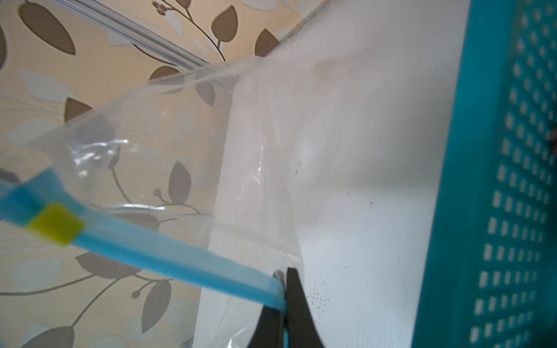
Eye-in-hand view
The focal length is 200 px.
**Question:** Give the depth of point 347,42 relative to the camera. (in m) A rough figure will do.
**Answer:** 0.28m.

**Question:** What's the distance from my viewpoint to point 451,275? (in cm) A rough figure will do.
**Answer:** Approximately 8cm.

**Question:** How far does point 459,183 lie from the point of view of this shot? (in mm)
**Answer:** 79mm.

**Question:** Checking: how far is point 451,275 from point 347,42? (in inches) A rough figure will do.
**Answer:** About 11in apart.

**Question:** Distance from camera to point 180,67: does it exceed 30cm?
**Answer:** Yes.

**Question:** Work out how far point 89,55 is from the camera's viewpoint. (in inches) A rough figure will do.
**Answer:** Roughly 17in from the viewpoint.

